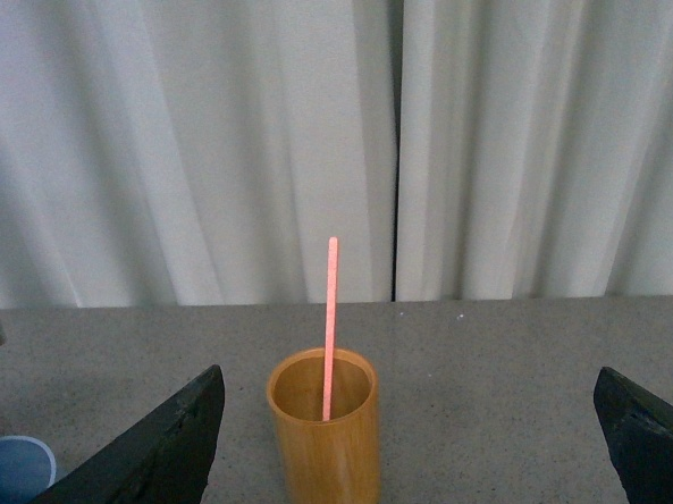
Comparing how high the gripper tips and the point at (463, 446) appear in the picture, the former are higher.
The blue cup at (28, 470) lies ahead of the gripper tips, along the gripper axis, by 14.7 centimetres.
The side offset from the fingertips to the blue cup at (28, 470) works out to 26.6 centimetres to the left.
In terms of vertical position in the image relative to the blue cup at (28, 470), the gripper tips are further up.
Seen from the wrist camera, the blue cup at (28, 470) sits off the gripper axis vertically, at 23.0 centimetres down.
